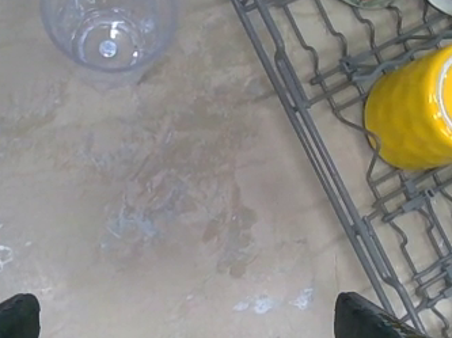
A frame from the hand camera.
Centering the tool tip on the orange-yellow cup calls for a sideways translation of 17 cm to the right.
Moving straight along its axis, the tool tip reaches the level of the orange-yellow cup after 22 cm.
